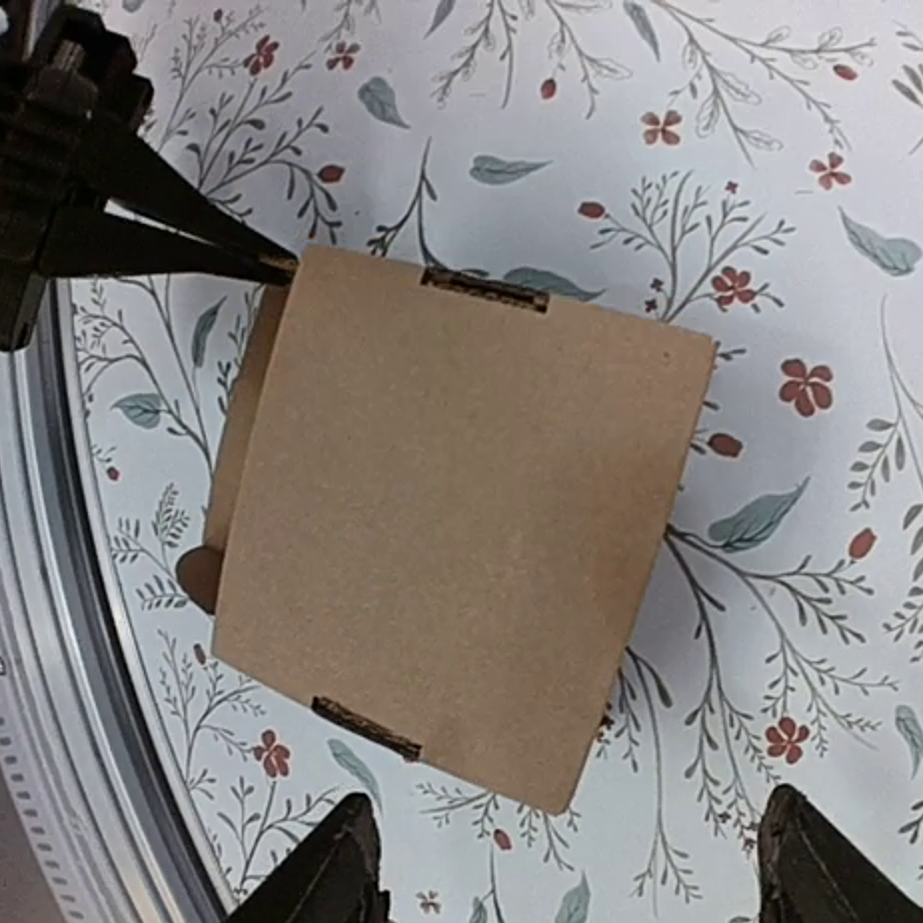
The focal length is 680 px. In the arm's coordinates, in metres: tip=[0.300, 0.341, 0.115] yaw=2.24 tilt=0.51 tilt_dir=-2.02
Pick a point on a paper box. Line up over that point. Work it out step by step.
Paper box: pixel (452, 450)
Where the gripper would land: (651, 658)
Offset right in the image ≈ -0.035 m
Offset up in the image ≈ 0.060 m
Image right, in the arm's axes = (cos(yaw), sin(yaw)) = (cos(2.24), sin(2.24)) = (-0.620, 0.784)
Image up, in the arm's axes = (-sin(yaw), cos(yaw)) = (-0.784, -0.620)
Move = offset right × image right + offset up × image up = -0.035 × (-0.620, 0.784) + 0.060 × (-0.784, -0.620) = (-0.025, -0.065) m
New position = tip + move = (0.300, 0.341) + (-0.025, -0.065) = (0.275, 0.276) m
Distance to move = √((-0.025)² + (-0.065)²) = 0.070 m
Already lined up (within 0.02 m)? 0.070 ≥ 0.02, so no
